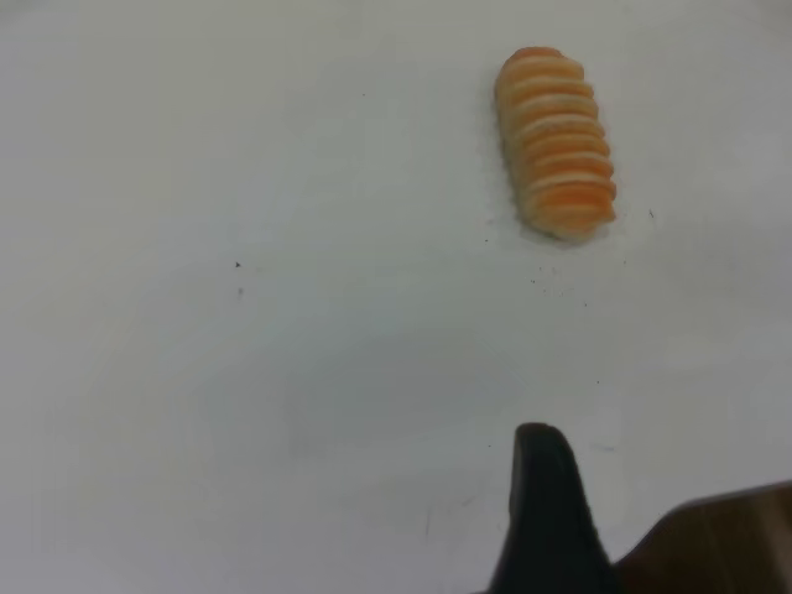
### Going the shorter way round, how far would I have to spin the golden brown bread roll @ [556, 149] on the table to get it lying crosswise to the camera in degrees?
About 84°

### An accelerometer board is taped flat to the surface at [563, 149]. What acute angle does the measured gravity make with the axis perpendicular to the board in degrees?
About 2°

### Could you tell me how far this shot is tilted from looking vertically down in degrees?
About 29°

